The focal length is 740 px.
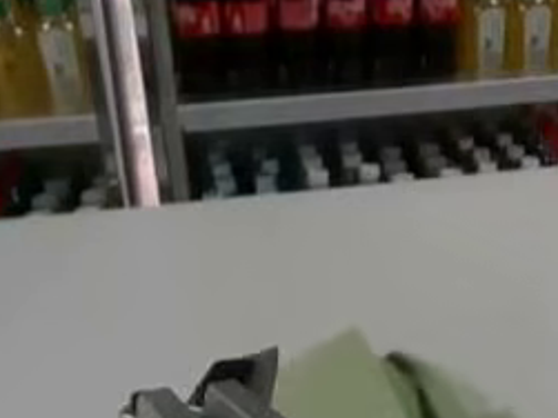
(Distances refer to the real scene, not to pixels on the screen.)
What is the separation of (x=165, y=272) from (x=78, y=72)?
25.87 inches

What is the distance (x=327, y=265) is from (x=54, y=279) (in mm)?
174

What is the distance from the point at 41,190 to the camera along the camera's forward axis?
49.62 inches

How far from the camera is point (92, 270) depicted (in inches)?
19.92

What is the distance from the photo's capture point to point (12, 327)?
452 millimetres

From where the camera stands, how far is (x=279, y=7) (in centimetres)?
107.3

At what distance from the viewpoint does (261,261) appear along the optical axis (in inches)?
19.63

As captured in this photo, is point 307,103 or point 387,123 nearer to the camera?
point 307,103

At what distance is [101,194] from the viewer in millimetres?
1208

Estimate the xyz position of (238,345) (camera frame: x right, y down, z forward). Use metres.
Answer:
(-0.020, 0.074, 0.411)

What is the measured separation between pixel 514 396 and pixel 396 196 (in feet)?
0.829

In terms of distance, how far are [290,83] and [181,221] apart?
1.951 feet

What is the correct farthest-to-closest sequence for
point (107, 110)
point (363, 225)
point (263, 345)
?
point (107, 110) > point (363, 225) > point (263, 345)

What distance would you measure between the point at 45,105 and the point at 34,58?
6.5 cm

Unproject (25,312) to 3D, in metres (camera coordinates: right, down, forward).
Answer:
(-0.146, 0.061, 0.467)

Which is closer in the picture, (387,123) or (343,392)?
(343,392)

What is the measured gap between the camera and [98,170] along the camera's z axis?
4.329 ft

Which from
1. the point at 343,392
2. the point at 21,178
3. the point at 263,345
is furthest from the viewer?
the point at 21,178

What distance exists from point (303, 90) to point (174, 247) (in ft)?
2.051

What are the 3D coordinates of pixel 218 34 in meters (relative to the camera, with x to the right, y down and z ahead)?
(-0.081, -0.248, 1.079)

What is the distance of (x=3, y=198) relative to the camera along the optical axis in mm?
1171

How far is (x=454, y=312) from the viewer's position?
41.9cm

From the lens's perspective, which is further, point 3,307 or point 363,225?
point 363,225
